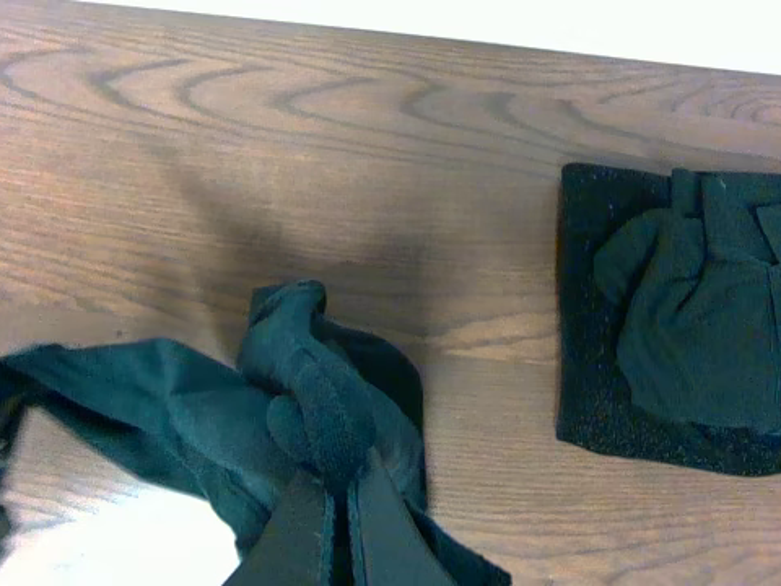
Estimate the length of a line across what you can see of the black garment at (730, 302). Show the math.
Physical span: about 21.6 cm
Endpoints: (730, 173), (730, 425)
Span in pixels = 425 - 173 = 252 px
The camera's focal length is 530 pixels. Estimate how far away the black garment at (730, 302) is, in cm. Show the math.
Distance from the camera = focal length * physical span / span in pixels = 530 * 21.6 / 252 = 45.4 cm
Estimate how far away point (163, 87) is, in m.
0.562
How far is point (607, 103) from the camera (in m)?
0.562
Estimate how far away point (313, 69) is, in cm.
56.9
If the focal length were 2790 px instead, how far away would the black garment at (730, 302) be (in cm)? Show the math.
Distance from the camera = focal length * physical span / span in pixels = 2790 * 21.6 / 252 = 239.1 cm
